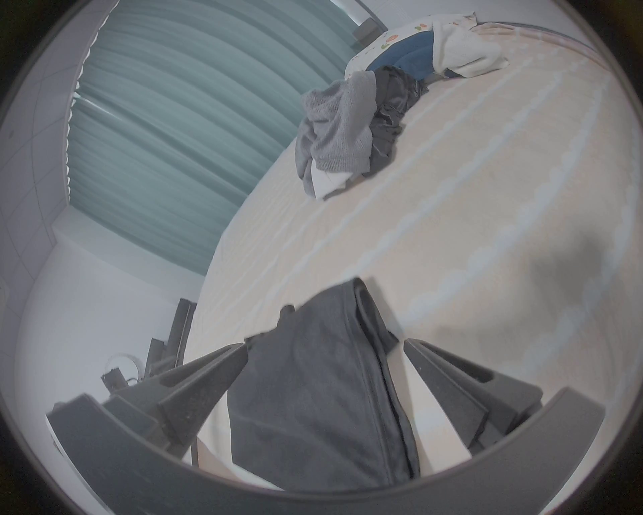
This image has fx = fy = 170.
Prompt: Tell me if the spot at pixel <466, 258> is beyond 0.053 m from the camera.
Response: yep

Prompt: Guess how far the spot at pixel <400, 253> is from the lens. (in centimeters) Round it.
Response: around 16 cm

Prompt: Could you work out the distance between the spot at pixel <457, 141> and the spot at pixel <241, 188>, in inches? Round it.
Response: around 67 in

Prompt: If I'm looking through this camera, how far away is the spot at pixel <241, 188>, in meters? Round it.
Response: around 1.50 m

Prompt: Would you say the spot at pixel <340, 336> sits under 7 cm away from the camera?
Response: nope

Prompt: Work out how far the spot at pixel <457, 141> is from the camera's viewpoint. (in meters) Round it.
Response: around 0.15 m

